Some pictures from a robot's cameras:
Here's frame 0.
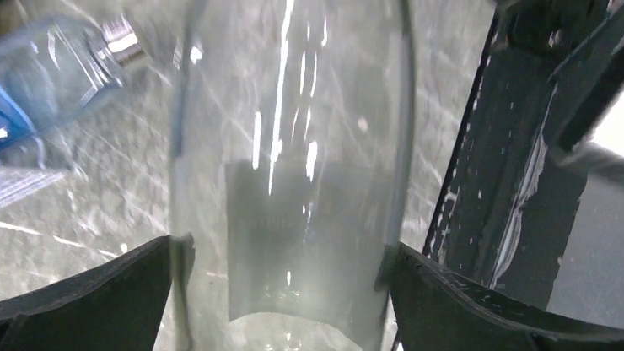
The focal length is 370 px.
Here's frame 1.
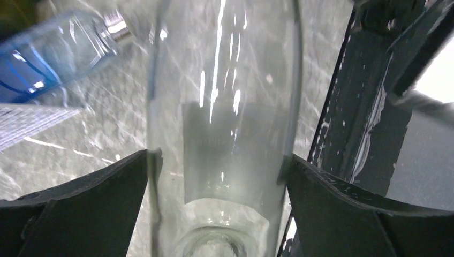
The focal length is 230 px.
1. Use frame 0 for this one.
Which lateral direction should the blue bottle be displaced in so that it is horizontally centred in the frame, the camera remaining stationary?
right
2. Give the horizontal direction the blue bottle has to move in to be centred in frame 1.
right
